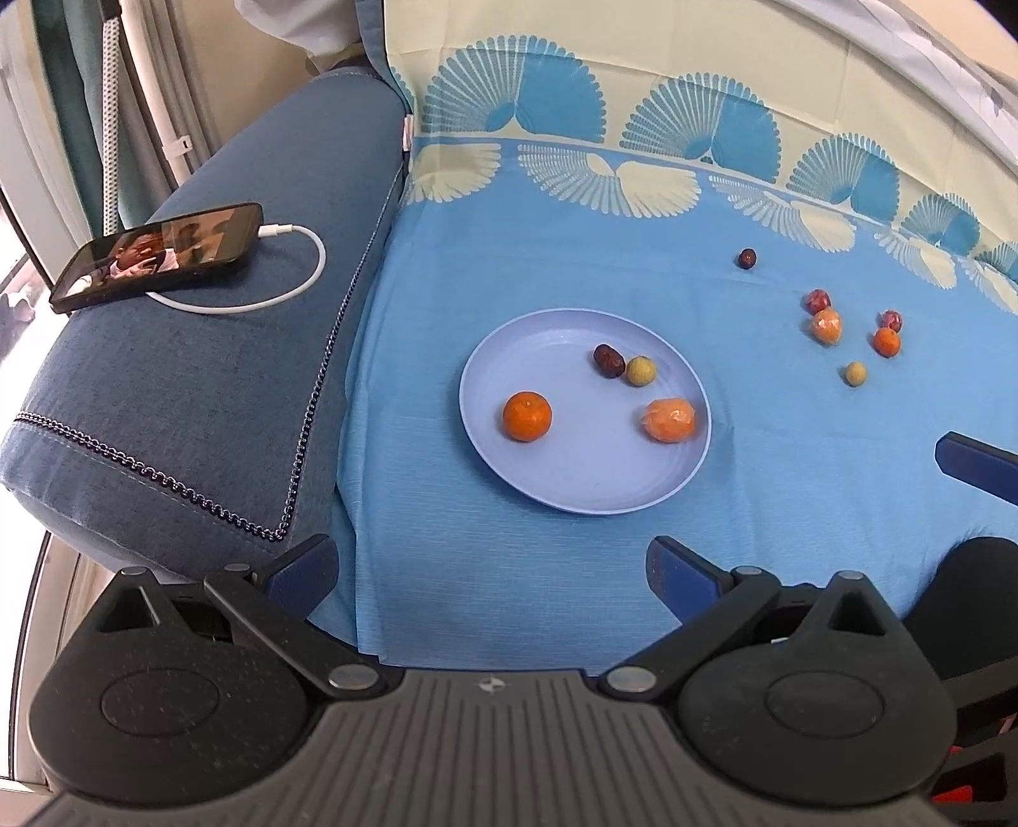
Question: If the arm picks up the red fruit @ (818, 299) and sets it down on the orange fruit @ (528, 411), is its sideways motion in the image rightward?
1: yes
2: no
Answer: 2

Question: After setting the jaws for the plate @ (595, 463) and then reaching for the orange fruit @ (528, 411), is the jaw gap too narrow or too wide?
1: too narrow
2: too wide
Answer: 2

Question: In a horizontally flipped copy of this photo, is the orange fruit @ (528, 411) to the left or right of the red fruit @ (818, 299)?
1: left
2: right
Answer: 2

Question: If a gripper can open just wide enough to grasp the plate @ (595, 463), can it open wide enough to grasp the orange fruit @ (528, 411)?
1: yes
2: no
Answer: 1

